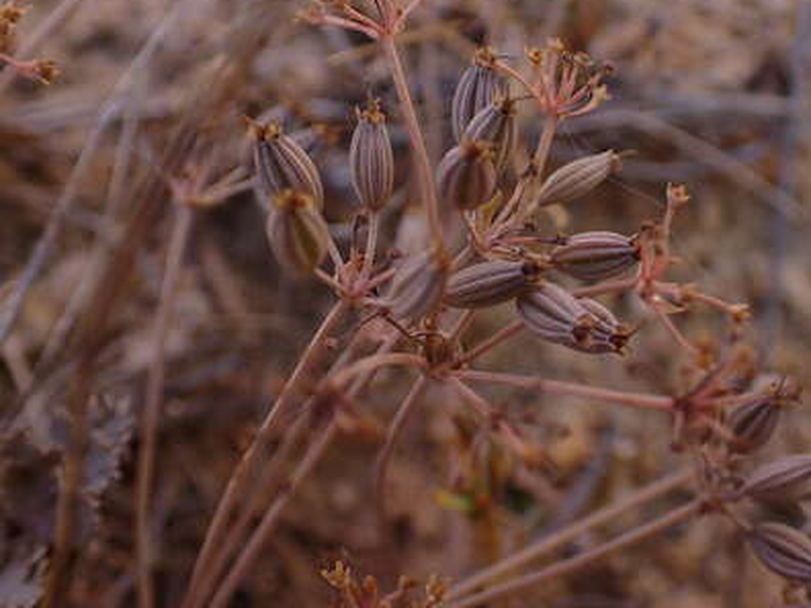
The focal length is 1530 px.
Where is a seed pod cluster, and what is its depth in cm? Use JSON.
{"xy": [570, 320], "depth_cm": 7.9}
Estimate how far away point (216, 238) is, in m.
0.122
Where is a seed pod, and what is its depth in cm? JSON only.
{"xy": [371, 158], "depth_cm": 8.3}
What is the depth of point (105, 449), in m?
0.093
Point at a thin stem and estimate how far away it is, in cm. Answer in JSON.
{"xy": [572, 531], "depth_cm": 9.3}
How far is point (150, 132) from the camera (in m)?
0.121
